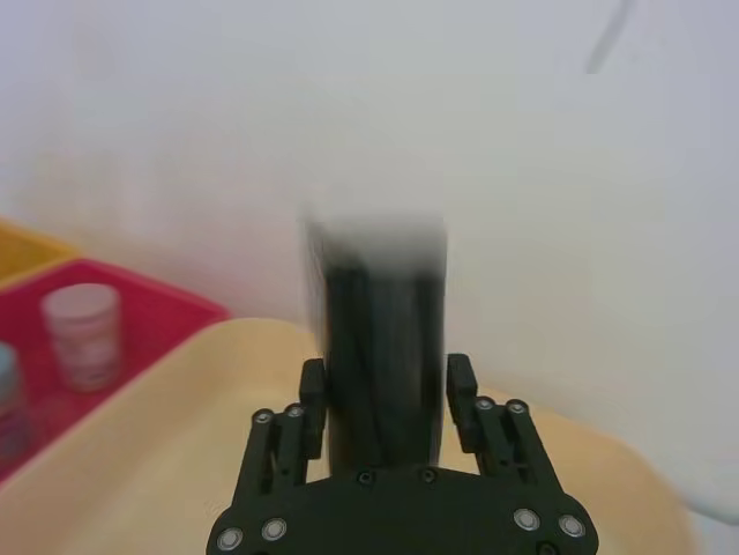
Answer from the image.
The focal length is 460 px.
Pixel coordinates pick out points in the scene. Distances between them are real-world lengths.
what is distance between pixel <388, 409> and pixel <83, 370>
Roughly is fine. -> 32 cm
Check whether the distance from the camera to pixel <83, 370> is below 80 cm. Write 1 for yes and 0 for no. -> 1
checking depth order, pixel <170, 215> or pixel <89, 407> nearer the camera? -> pixel <89, 407>
Depth reading at pixel <709, 382>? Roughly is fine. -> 33 cm
How far into the scene is pixel <681, 278>, counting from the camera? Roughly is fine. -> 30 cm
What's the depth to pixel <388, 409>? Roughly is fine. -> 15 cm
